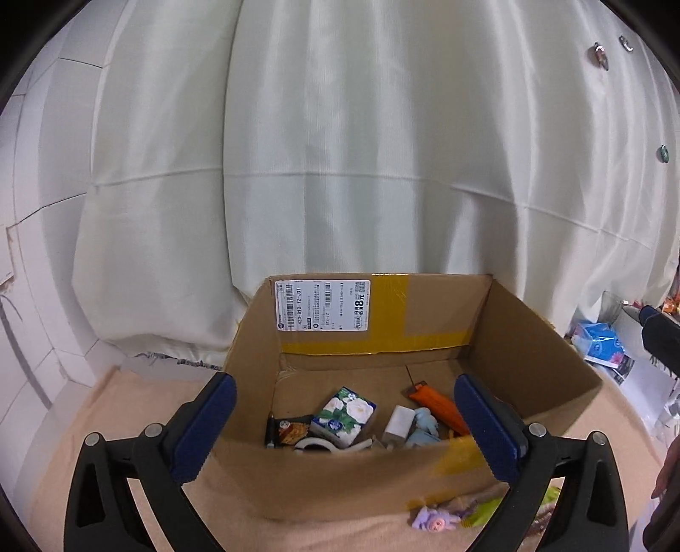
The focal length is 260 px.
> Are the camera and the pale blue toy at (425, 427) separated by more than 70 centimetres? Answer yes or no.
no
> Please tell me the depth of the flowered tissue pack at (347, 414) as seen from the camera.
29.0 centimetres
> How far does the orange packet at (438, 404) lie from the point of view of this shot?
31.4 centimetres
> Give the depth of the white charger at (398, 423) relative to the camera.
27.5 centimetres
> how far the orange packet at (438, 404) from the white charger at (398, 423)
7.4 centimetres
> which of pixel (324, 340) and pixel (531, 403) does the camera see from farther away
pixel (324, 340)
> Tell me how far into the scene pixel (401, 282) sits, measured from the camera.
34.8 centimetres
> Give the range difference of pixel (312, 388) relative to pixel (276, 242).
6.0 centimetres
